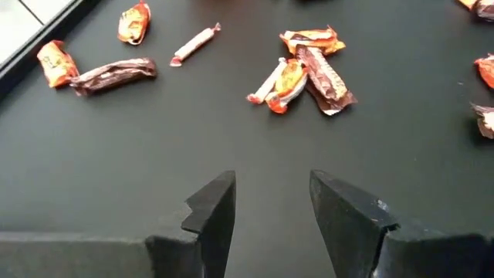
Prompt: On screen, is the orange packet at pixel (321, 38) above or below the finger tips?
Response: Above

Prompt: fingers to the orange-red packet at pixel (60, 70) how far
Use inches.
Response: 13.2 in

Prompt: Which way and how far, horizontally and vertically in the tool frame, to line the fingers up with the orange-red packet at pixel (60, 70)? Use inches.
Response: 9.7 in to the left, then 1.3 in up

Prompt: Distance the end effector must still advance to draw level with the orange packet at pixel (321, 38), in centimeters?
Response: 24.3 cm

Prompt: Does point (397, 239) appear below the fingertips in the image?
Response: Yes

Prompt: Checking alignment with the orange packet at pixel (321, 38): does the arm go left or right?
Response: Right

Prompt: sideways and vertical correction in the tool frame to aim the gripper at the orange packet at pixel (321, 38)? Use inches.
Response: 3.2 in to the right, then 2.7 in up

